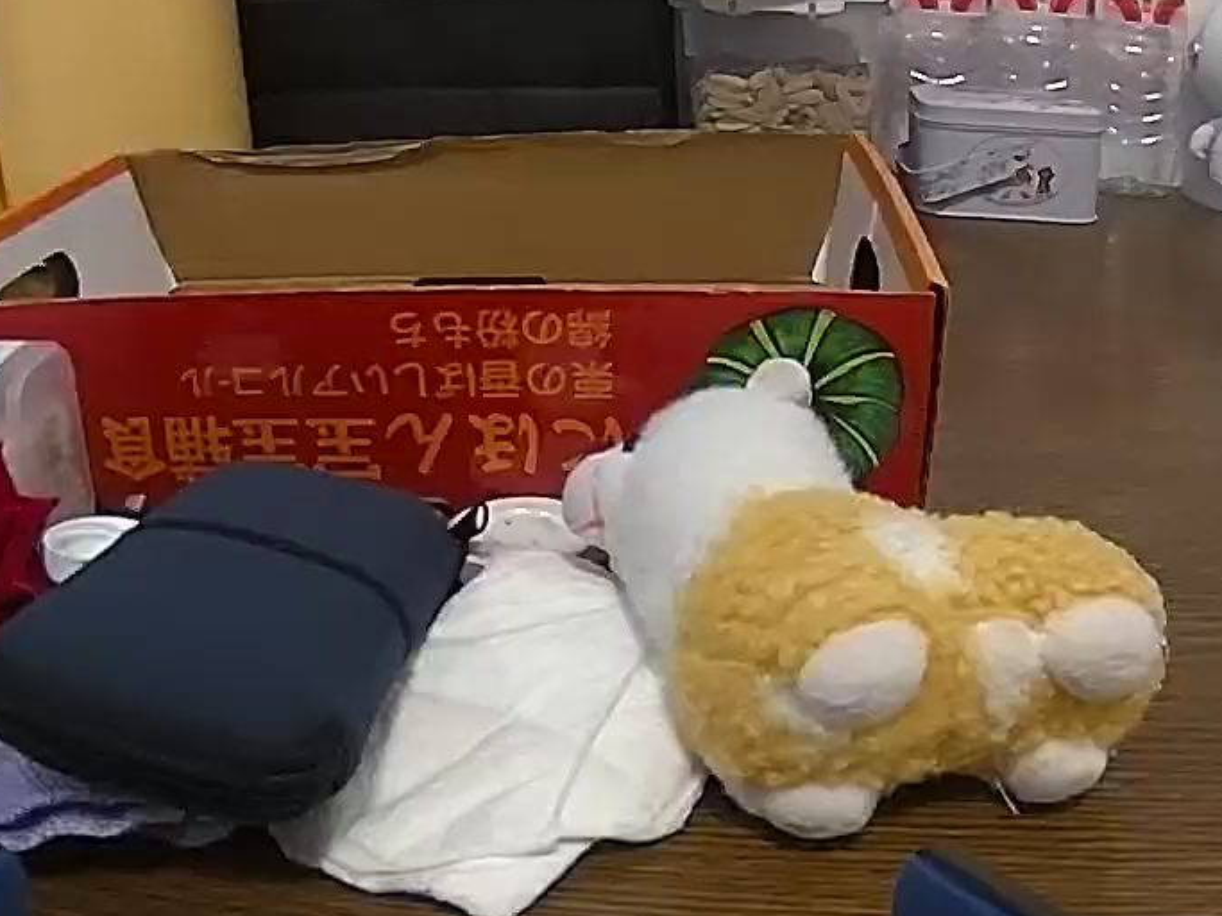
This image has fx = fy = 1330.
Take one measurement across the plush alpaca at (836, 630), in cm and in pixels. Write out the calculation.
True span ≈ 6.4 cm
Opposite edges: (739, 803), (906, 507)
Span in pixels = √((906 − 739)² + (803 − 507)²) = 340 px
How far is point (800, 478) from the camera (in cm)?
26.6
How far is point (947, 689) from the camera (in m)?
0.232
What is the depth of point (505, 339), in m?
0.349
